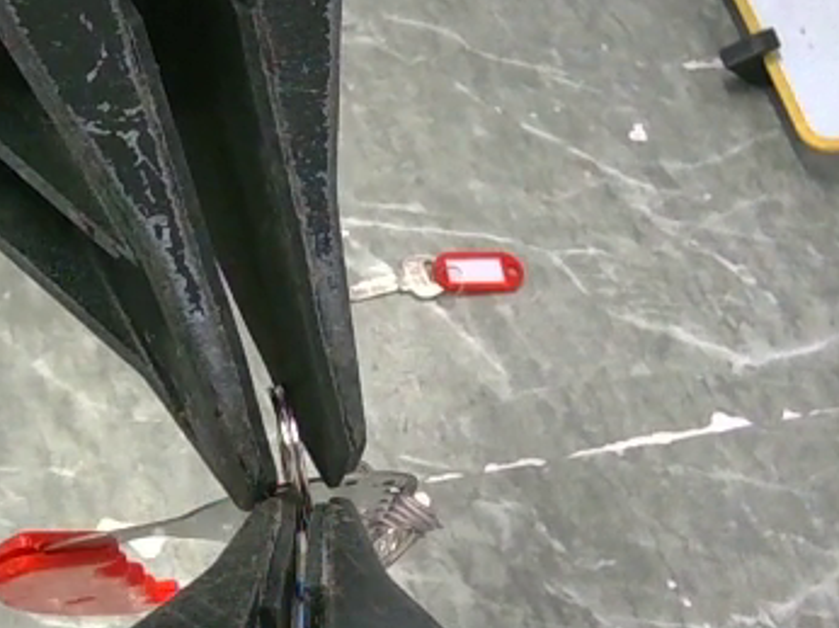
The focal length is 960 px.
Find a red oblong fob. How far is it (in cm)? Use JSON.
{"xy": [466, 270], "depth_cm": 48.5}
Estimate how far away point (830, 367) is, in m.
0.50
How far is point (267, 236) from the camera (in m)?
0.14
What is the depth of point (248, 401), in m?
0.14
